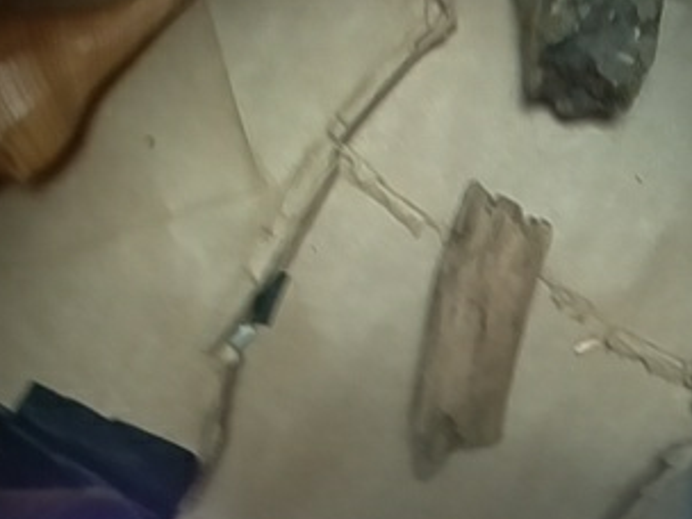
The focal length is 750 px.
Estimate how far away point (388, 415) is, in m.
0.182
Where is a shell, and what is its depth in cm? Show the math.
Position in the image: (35, 73)
Edge pixels: (12, 18), (101, 93)
Span in the image = sqrt((101 - 12)**2 + (93 - 18)**2) = 116 px
True span ~ 2.5 cm
Distance = focal length * true span / span in the image = 750 * 2.5 / 116 = 16.2 cm
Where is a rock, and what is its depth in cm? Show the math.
Position in the image: (590, 10)
Edge pixels: (521, 27), (656, 46)
Span in the image = sqrt((656 - 521)**2 + (46 - 27)**2) = 136 px
True span ~ 2.9 cm
Distance = focal length * true span / span in the image = 750 * 2.9 / 136 = 16.0 cm
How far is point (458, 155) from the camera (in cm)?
18.1
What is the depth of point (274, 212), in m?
0.180
